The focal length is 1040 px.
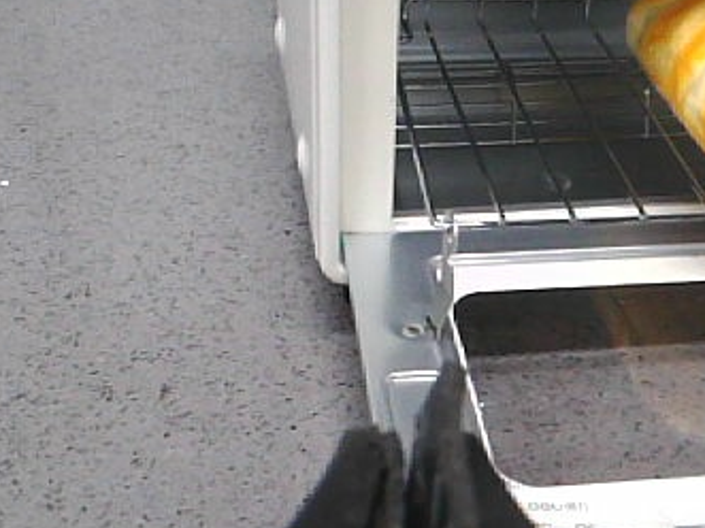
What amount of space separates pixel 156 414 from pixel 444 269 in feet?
0.355

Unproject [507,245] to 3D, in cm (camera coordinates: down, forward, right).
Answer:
(-0.6, 37.0, 5.6)

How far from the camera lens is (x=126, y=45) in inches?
24.41

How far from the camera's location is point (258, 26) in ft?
2.129

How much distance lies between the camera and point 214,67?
59.9 centimetres

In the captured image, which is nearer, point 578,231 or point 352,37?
point 352,37

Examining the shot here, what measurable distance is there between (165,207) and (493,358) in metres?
0.172

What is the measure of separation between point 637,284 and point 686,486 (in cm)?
9.8

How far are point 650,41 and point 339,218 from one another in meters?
0.133

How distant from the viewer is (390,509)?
105 millimetres

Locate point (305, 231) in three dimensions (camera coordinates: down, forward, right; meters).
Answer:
(-0.014, 0.454, -0.020)

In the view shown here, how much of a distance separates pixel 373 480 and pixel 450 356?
0.712ft

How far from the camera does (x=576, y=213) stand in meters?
0.389

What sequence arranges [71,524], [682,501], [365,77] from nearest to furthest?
1. [682,501]
2. [71,524]
3. [365,77]

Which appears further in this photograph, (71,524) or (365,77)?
(365,77)

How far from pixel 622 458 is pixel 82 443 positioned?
176 mm

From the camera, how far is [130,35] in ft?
2.084

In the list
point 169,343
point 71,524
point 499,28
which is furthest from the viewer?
point 499,28

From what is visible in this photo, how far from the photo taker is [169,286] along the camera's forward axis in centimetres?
41.9

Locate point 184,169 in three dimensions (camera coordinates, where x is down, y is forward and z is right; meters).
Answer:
(-0.045, 0.498, -0.079)

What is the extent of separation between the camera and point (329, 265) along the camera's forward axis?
368 millimetres

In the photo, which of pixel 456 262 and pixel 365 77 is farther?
pixel 456 262

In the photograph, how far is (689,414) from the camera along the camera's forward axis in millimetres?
354
